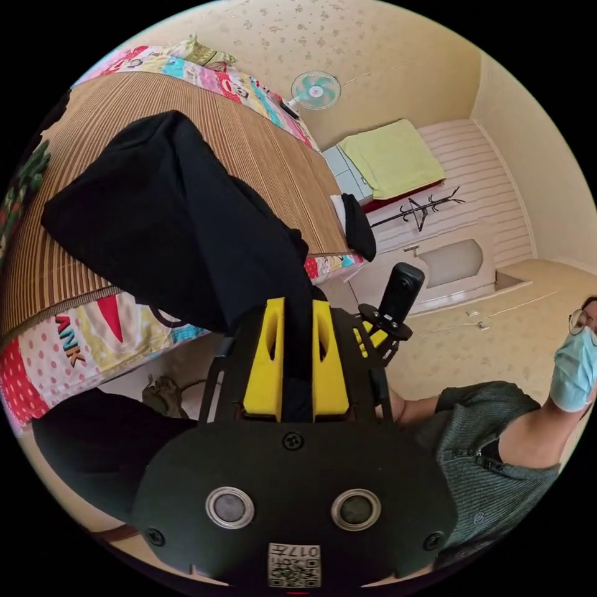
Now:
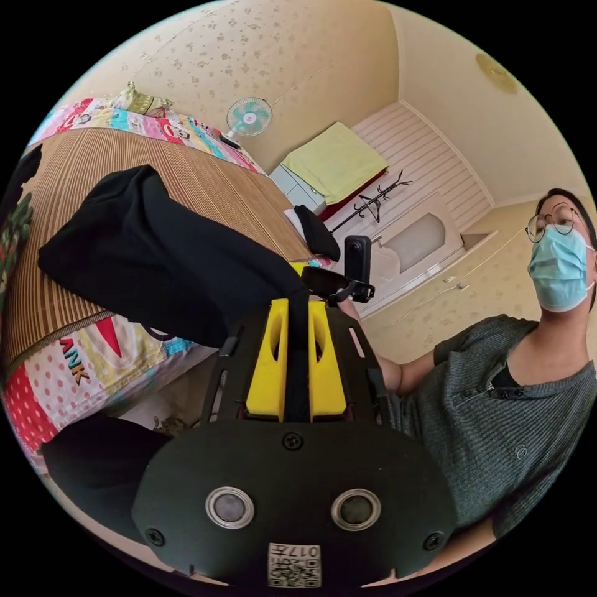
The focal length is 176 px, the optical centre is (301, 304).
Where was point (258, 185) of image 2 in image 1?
[309, 161]
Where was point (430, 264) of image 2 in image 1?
[456, 289]
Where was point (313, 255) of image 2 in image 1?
[348, 250]
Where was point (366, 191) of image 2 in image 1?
[417, 196]
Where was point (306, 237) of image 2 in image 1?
[346, 230]
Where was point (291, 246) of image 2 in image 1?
[330, 236]
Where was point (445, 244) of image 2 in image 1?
[478, 275]
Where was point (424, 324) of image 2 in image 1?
[435, 351]
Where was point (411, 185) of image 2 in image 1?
[462, 205]
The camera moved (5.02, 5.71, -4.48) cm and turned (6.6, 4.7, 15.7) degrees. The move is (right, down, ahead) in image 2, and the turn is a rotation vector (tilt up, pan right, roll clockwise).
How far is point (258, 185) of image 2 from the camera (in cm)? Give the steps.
In image 1: (309, 161)
Lens distortion: too large to triangulate
Depth by eye: about 125.6 cm
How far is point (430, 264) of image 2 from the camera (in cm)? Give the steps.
In image 1: (456, 289)
Lens distortion: too large to triangulate
Depth by eye: about 259.2 cm
